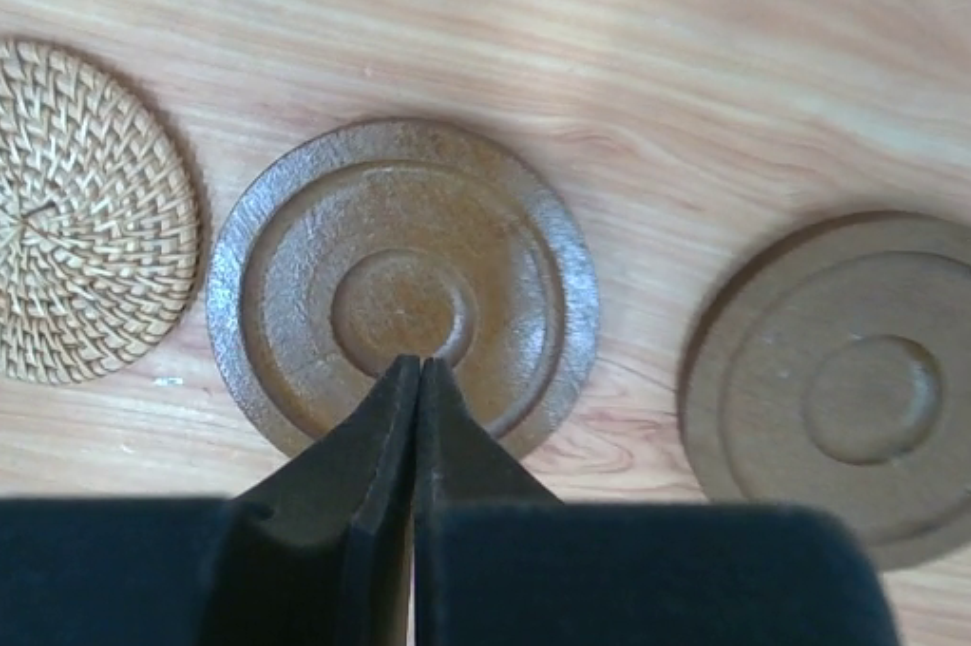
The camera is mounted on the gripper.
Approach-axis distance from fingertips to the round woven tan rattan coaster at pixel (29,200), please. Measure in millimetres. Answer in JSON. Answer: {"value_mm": 70}
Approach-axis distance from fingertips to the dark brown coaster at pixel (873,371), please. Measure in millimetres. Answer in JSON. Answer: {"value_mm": 34}
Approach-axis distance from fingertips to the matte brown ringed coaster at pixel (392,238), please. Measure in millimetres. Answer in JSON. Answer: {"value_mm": 58}
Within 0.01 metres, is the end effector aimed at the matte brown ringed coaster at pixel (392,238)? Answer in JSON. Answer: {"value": false}
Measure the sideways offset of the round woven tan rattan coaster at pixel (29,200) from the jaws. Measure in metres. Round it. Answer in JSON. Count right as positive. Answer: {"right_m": -0.11}
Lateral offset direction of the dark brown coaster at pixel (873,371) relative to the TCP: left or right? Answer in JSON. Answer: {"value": "right"}
